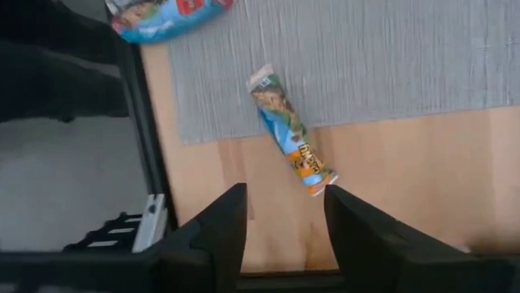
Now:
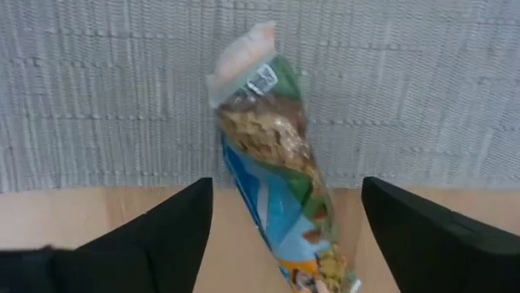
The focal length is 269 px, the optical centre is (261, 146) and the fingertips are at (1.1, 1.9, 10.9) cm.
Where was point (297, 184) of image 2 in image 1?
[284, 117]
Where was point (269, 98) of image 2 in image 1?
[267, 87]
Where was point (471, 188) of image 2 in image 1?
[381, 118]
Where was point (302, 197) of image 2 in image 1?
[287, 123]
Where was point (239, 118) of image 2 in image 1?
[257, 94]
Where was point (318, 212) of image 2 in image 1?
[296, 128]
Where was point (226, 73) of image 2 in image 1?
[252, 82]
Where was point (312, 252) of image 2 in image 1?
[296, 146]
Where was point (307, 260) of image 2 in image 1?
[295, 150]
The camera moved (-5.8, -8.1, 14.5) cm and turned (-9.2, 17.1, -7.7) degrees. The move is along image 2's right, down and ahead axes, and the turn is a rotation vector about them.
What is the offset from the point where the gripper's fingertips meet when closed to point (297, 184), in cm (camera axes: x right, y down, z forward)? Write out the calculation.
Match in image 1: (284, 117)
Lens distortion: small
With the camera's turn undone = (284, 117) rotated by (9.2, -17.1, 7.7) degrees = (209, 69)
Disparity in y = 69 - 184 = -115 px
Pixels from centre = 69 - 146 = -77 px
Depth = (focal length × move down - pixels from centre × move ahead) / disparity = (269 × (-8.1) - (-77) × 14.5) / (-115) = (-2178.9 - (-1116.5)) / (-115) = -1062.4 / (-115) = 9.2 cm
Right of the camera = (x - centre x) × depth / focal length = (297 - 261) × 9.2 / 269 = 1.2 cm
Down from the camera = (y - centre y) × depth / focal length = (184 - 146) × 9.2 / 269 = 1.3 cm
From the fingertips = (right, down, depth) - fingertips = (1.2, 1.3, 9.2) - (1.1, 1.9, 10.9) = (0.1, -0.6, -1.7) cm
Is that point where the fingertips would close? maybe
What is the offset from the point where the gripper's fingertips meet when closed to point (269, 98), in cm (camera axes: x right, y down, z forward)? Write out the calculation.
Match in image 1: (267, 87)
Lens distortion: small
With the camera's turn undone = (267, 87) rotated by (9.2, -17.1, 7.7) degrees = (195, 32)
Disparity in x = 195 - 269 = -74 px
Pixels from centre = 195 - 261 = -66 px
Depth = (focal length × move right - pixels from centre × move ahead) / disparity = (269 × (-5.8) - (-66) × 14.5) / (-74) = (-1560.2 - (-957)) / (-74) = -603.2 / (-74) = 8.2 cm
Right of the camera = (x - centre x) × depth / focal length = (269 - 261) × 8.2 / 269 = 0.2 cm
Down from the camera = (y - centre y) × depth / focal length = (98 - 146) × 8.2 / 269 = -1.5 cm
From the fingertips = (right, down, depth) - fingertips = (0.2, -1.5, 8.2) - (1.1, 1.9, 10.9) = (-0.9, -3.4, -2.7) cm
Is that point where the fingertips would close? no
